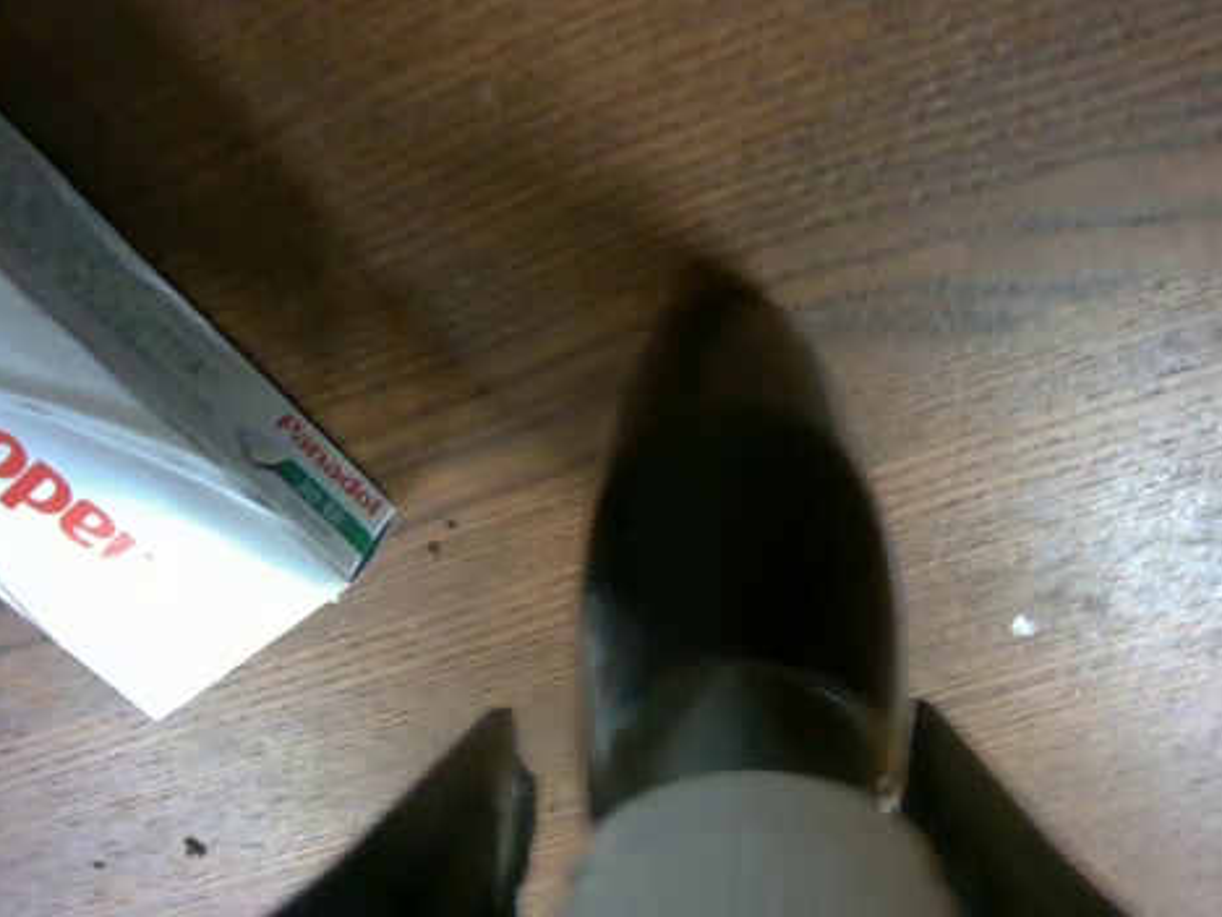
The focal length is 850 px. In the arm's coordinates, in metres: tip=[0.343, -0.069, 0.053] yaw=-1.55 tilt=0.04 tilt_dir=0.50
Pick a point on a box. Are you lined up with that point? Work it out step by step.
Box: pixel (71, 437)
Where the gripper would land: (679, 504)
Error right in the picture ≈ -0.087 m
Error up in the picture ≈ 0.023 m
Picture right, in the arm's axes = (cos(yaw), sin(yaw)) = (cos(-1.55), sin(-1.55)) = (0.021, -1.000)
Picture up, in the arm's axes = (-sin(yaw), cos(yaw)) = (1.000, 0.021)
Move = error right × picture right + error up × picture up = -0.087 × (0.021, -1.000) + 0.023 × (1.000, 0.021) = (0.021, 0.087) m
Target = tip + move = (0.343, -0.069) + (0.021, 0.087) = (0.364, 0.018) m
Length of the move = √(0.021² + 0.087²) = 0.089 m
Lined up (within 0.02 m)? 0.089 ≥ 0.02, so no
